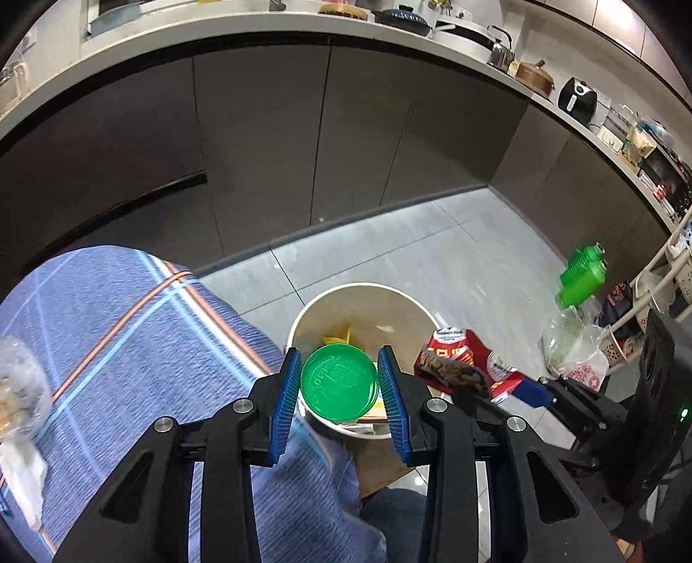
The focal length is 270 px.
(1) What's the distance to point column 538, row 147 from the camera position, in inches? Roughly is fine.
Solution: ~45 inches
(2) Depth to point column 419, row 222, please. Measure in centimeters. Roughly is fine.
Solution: ~122 centimeters
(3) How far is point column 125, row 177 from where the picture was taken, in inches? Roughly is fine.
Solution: ~17 inches
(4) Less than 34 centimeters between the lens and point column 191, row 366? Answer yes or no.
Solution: Yes
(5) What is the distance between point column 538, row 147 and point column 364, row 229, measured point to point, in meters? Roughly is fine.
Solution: ~1.20 meters
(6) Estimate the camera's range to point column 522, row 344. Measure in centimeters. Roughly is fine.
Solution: ~91 centimeters
